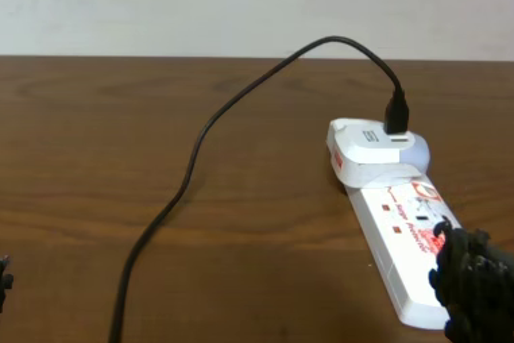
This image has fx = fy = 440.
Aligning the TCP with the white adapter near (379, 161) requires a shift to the right.
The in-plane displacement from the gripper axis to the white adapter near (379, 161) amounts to 12.9 centimeters to the right and 8.9 centimeters down.
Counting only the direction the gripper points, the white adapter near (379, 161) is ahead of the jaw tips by 21.3 centimeters.
